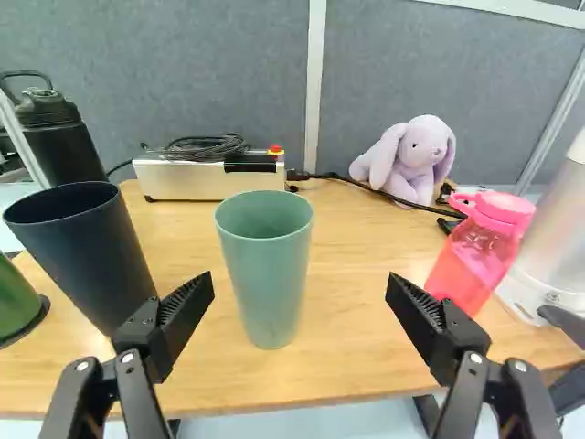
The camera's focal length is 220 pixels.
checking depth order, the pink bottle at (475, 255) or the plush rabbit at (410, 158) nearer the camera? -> The pink bottle
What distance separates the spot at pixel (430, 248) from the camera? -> 16.6 inches
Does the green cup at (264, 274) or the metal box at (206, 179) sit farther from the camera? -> The metal box
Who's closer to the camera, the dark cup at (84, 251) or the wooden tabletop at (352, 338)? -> The dark cup
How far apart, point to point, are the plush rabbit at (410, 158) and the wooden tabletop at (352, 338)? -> 16.6 inches
